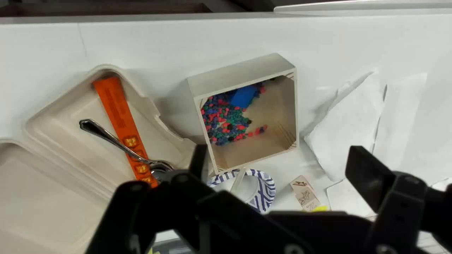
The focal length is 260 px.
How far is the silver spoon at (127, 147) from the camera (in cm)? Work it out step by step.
Real span ≈ 14.1 cm
Endpoints: (85, 119), (164, 172)
Span in pixels = √((164 − 85)² + (172 − 119)²) = 95 px
Distance from the camera = focal length × real span ÷ span in pixels = 260 × 14.1 ÷ 95 = 38.6 cm
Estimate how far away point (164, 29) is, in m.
0.314
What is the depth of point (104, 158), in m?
0.386
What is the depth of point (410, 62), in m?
0.436
